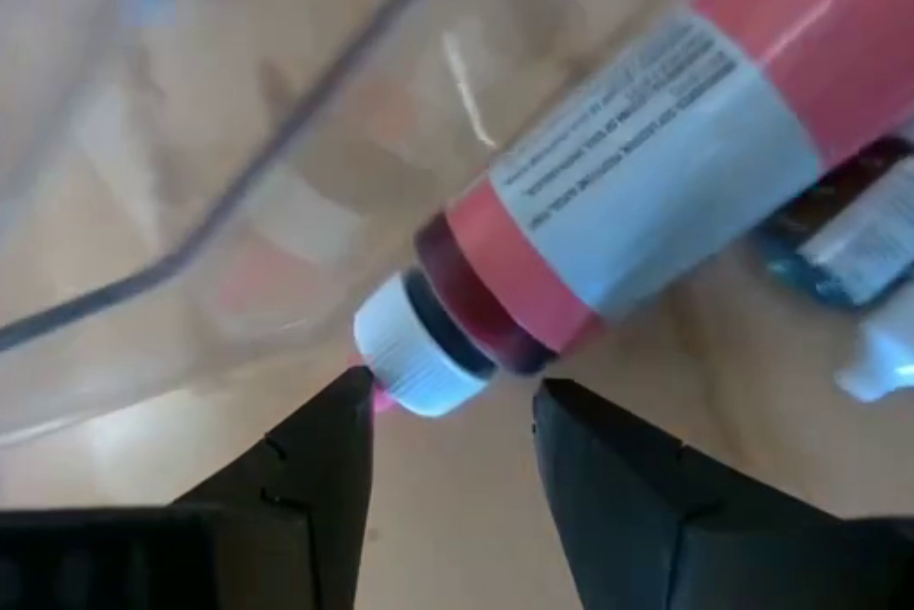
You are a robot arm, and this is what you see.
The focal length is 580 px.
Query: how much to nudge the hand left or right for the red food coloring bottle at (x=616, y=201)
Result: right by 22 mm
